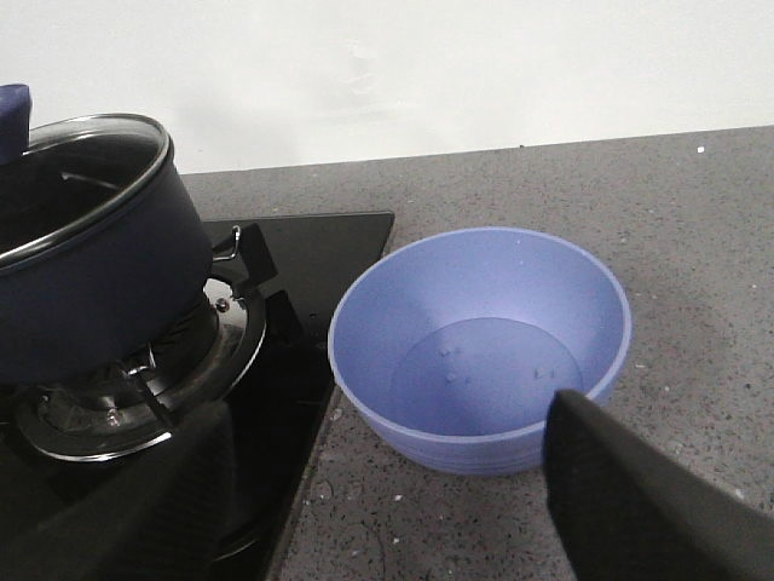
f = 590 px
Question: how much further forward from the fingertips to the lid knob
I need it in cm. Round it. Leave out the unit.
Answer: 23

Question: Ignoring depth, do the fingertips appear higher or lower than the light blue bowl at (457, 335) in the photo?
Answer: lower

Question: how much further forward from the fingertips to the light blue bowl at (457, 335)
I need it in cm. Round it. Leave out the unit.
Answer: 23

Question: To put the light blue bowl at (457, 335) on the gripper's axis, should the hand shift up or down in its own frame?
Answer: down

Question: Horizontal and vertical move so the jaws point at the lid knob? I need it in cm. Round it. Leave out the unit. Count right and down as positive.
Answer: (-20, -5)

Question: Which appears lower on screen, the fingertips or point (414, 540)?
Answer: point (414, 540)

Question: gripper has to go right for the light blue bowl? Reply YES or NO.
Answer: YES

